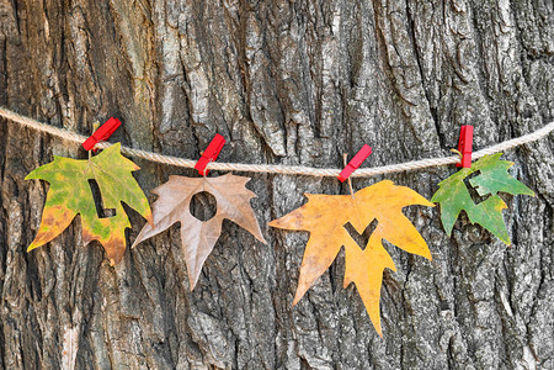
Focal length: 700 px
<question>Using depth, how far is the brown leaf at <195, 227> from the red clothespin at <465, 146>?</question>
<answer>Best guess: 22.4 centimetres.</answer>
<question>Using depth, how far is the orange maple leaf at <339, 237> from the green maple leaf at <83, 200>?</question>
<answer>Best guess: 20.8 centimetres.</answer>
<question>Using depth, how far is the spot at <49, 37> from the spot at <489, 190>?</question>
<answer>Best guess: 38.1 centimetres.</answer>
<question>Using depth, how far is the spot at <368, 180> from the spot at <248, 131>?</question>
<answer>Best guess: 10.5 centimetres.</answer>
<question>What's the camera depth reading for the brown leaf at <195, 227>?</question>
<answer>Roughly 55.4 centimetres.</answer>
<question>Where along the depth axis is the red clothespin at <465, 146>, counting from the camera?</question>
<answer>55.4 centimetres from the camera.</answer>
<question>How far does the camera sit from the orange maple leaf at <339, 237>?</question>
<answer>Close to 55.4 centimetres.</answer>
<question>How far is the green maple leaf at <83, 200> from me, looking through this camera?</question>
<answer>Approximately 56.5 centimetres.</answer>
